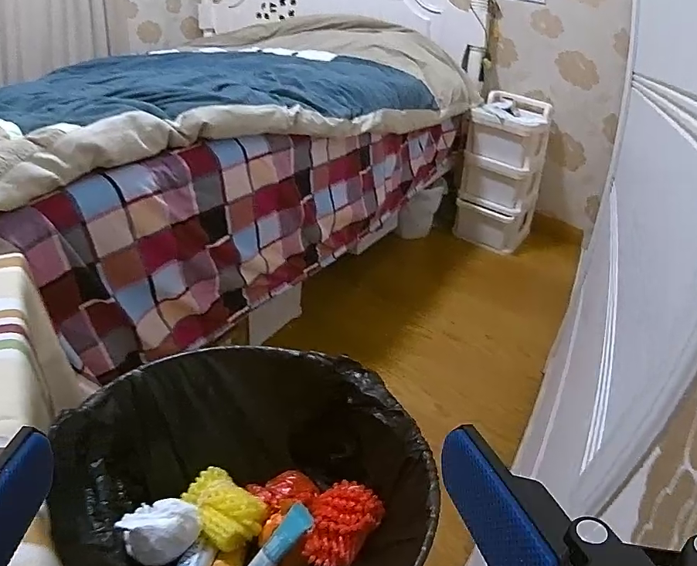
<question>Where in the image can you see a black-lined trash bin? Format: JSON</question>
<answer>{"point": [390, 419]}</answer>
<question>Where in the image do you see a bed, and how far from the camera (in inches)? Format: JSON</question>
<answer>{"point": [215, 172], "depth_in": 30.0}</answer>
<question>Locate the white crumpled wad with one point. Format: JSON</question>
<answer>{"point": [160, 527]}</answer>
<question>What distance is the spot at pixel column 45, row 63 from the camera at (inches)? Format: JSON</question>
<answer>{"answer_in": 72.0}</answer>
